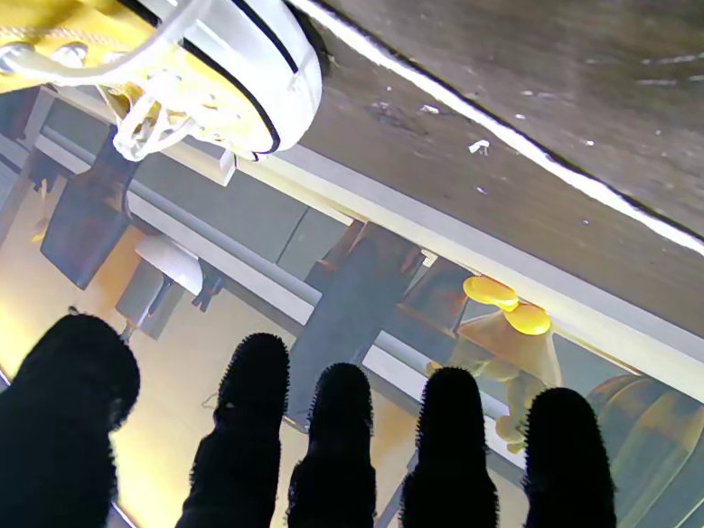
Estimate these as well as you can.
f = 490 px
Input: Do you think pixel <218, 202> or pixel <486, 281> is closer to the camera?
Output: pixel <486, 281>
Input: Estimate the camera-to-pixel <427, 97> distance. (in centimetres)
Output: 21.5
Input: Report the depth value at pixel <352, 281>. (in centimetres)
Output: 55.4
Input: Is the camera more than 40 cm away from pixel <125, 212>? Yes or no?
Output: yes
